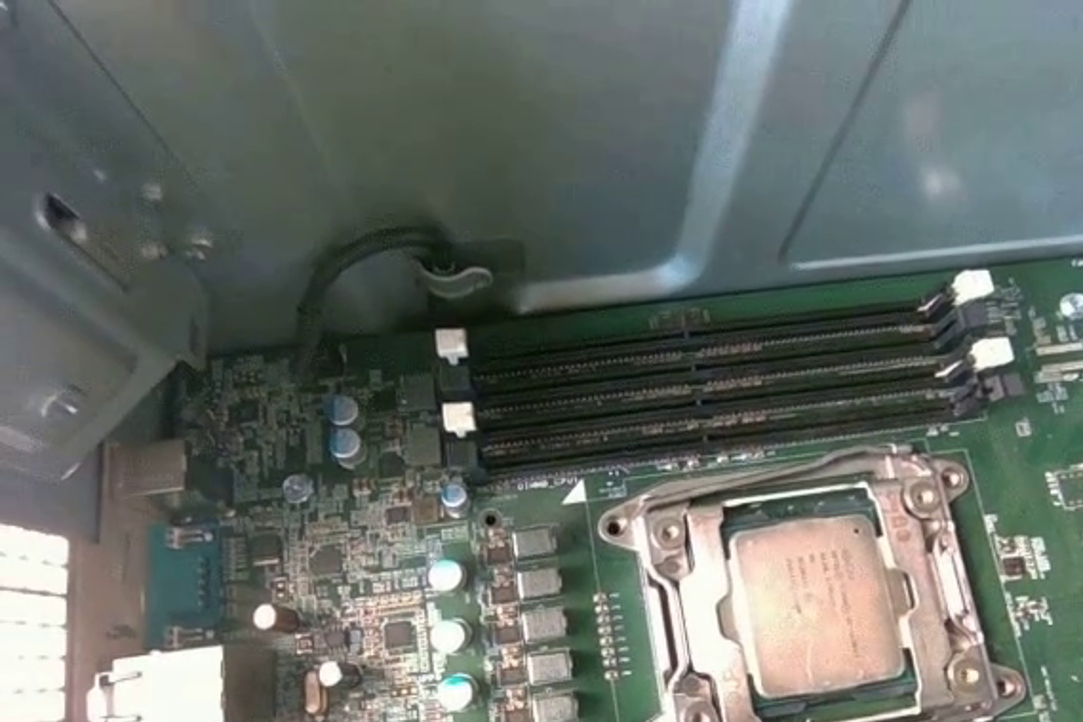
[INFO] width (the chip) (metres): 0.041
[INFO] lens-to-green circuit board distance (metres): 0.190
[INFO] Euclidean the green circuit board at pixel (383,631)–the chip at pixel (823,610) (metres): 0.111
